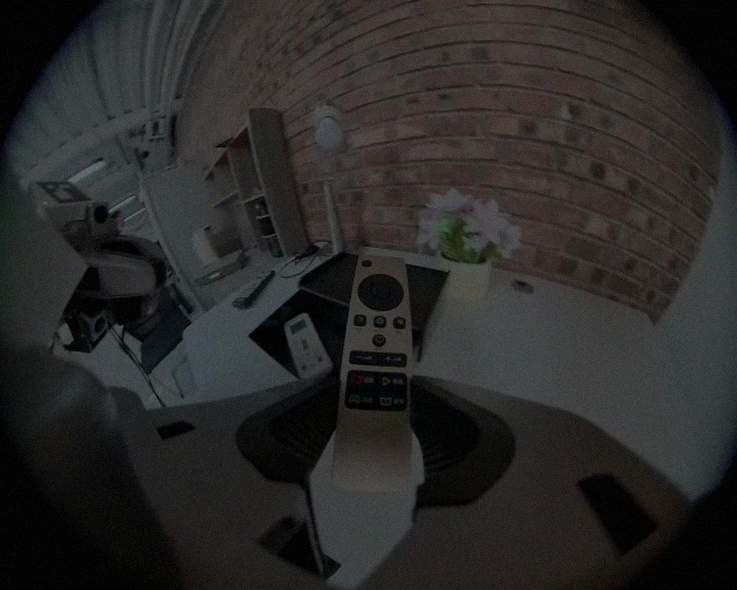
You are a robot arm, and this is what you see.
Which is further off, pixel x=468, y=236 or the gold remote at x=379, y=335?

Pixel x=468, y=236.

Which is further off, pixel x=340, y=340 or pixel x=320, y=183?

Pixel x=320, y=183.

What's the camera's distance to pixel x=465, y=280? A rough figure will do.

Roughly 31 cm.

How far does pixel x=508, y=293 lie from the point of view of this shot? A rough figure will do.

Roughly 33 cm.

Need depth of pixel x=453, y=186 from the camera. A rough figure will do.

Roughly 36 cm.

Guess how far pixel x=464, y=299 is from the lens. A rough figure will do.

Roughly 34 cm.

